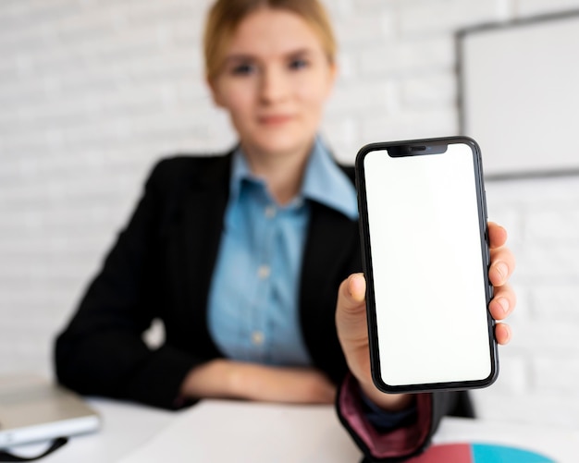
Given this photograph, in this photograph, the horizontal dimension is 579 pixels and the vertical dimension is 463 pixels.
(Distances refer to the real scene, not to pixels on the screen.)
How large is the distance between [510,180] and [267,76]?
23.1 inches

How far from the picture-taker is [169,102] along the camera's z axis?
1.43 meters

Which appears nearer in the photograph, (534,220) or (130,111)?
(534,220)

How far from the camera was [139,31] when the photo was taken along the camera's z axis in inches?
56.8

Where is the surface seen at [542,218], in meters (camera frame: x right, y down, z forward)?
(0.48, -0.02, 1.13)

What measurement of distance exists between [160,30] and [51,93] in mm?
375

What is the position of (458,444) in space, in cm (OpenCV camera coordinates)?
(15, 19, 54)

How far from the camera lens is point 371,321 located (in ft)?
1.40

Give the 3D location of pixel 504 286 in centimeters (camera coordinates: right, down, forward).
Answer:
(16, 4, 43)

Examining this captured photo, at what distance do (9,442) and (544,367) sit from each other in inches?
38.4

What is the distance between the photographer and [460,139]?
1.37 feet

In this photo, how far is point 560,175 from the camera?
1.11 m

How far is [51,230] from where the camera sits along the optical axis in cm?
162

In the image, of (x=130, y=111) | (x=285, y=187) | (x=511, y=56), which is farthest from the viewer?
(x=130, y=111)

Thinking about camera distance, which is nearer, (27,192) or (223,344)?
(223,344)

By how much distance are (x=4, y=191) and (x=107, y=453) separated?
1.30 m

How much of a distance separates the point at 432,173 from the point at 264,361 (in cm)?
49

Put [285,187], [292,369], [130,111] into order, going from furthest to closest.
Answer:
[130,111], [285,187], [292,369]

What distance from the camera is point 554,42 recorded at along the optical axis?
108 cm

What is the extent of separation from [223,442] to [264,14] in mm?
555

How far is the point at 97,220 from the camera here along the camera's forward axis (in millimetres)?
1554

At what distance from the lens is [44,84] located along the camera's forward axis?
5.17ft
